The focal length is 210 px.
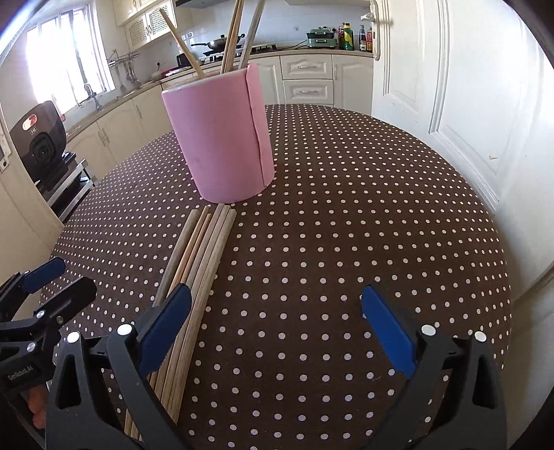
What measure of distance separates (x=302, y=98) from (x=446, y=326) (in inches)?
71.56

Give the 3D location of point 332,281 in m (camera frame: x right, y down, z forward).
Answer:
(0.035, 0.034, 0.127)

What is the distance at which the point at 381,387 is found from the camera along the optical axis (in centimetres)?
7.9

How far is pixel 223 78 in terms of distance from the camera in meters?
0.112

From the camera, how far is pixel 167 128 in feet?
5.910

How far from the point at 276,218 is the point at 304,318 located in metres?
0.081

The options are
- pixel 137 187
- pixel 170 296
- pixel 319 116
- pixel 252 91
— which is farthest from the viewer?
pixel 319 116

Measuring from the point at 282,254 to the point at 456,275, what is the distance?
13.2cm

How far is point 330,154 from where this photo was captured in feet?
0.732

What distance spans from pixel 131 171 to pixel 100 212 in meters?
0.091

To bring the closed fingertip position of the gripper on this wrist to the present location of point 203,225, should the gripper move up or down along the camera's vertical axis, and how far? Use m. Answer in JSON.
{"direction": "up", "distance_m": 0.037}

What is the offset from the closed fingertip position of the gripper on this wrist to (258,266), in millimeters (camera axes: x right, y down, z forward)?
(-13, -9, 12)

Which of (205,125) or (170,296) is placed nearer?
(170,296)

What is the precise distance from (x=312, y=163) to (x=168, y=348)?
20.2cm

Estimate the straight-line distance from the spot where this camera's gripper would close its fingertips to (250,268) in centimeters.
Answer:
2.3

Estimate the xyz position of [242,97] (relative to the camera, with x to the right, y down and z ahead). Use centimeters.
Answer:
(-2.3, -8.9, 12.9)

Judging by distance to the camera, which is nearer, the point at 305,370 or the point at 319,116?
the point at 305,370

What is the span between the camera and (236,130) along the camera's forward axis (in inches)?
5.62

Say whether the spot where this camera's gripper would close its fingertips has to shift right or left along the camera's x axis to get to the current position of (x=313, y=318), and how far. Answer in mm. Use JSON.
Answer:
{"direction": "right", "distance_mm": 20}

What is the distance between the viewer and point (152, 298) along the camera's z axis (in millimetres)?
131

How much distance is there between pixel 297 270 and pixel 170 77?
2.228m

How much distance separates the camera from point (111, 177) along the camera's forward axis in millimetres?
282

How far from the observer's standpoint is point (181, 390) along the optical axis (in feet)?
0.284

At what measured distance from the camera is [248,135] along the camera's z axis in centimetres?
15.1

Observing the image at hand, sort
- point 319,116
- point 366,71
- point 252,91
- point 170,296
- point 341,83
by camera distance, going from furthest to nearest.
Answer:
point 341,83 > point 366,71 > point 319,116 > point 252,91 > point 170,296

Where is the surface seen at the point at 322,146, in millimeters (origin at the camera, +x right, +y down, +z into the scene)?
(55, -95, 239)

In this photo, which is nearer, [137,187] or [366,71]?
[137,187]
